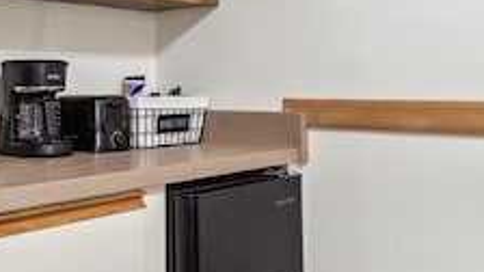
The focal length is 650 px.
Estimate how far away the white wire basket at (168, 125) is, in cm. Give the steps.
Endpoints: (129, 122), (205, 121)
True size: about 22.7 cm
Size in pixels = sqrt((205 - 129)^2 + (122 - 121)^2) = 76 px
Distance = focal length * true size / size in pixels = 650 * 22.7 / 76 = 194.1 cm
